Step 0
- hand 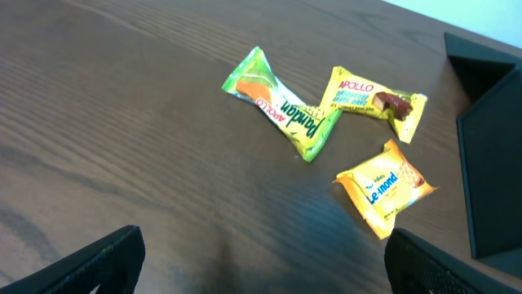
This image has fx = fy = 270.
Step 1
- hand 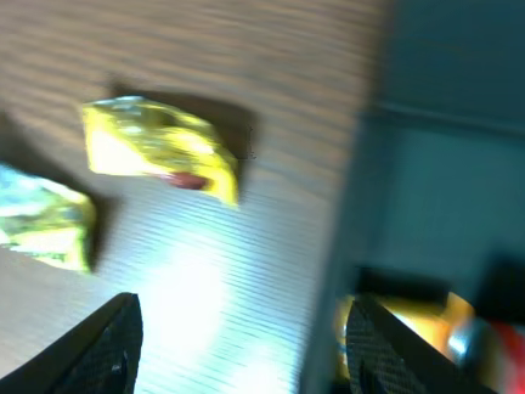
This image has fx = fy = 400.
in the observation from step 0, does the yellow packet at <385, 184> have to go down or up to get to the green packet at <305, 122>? Up.
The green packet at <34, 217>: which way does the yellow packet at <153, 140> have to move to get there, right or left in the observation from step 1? Left.
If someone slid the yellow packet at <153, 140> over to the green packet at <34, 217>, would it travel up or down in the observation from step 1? Down.
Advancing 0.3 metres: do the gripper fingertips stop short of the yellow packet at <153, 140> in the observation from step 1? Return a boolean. False
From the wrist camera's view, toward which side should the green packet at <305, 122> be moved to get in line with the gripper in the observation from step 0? Left.
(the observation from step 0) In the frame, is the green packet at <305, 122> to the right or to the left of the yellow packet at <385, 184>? Left.
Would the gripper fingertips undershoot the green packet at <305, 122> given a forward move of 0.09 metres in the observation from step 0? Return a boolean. True
